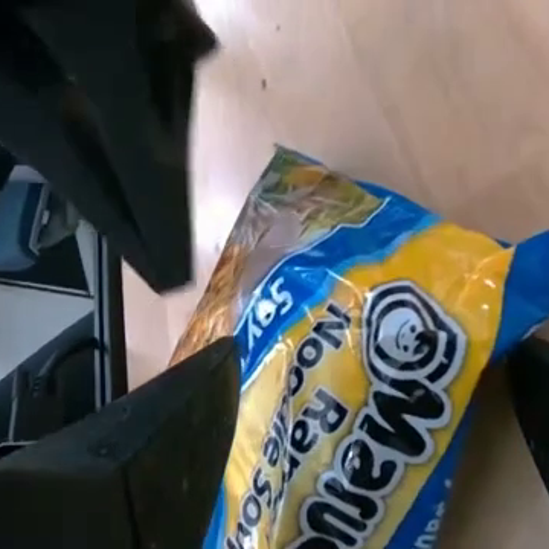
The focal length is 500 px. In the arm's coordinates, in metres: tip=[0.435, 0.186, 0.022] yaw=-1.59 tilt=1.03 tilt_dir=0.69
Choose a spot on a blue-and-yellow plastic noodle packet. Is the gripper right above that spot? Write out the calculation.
Blue-and-yellow plastic noodle packet: pixel (372, 299)
Where the gripper would land: (379, 360)
Offset right in the image ≈ 0.010 m
Offset up in the image ≈ 0.009 m
Image right, in the arm's axes = (cos(yaw), sin(yaw)) = (cos(-1.59), sin(-1.59)) = (-0.019, -1.000)
Image up, in the arm's axes = (-sin(yaw), cos(yaw)) = (1.000, -0.019)
Move = offset right × image right + offset up × image up = 0.010 × (-0.019, -1.000) + 0.009 × (1.000, -0.019) = (0.009, -0.010) m
New position = tip + move = (0.435, 0.186) + (0.009, -0.010) = (0.444, 0.176) m
Length of the move = √(0.009² + (-0.010)²) = 0.013 m
Lined up (within 0.02 m)? 0.013 < 0.02, so yes
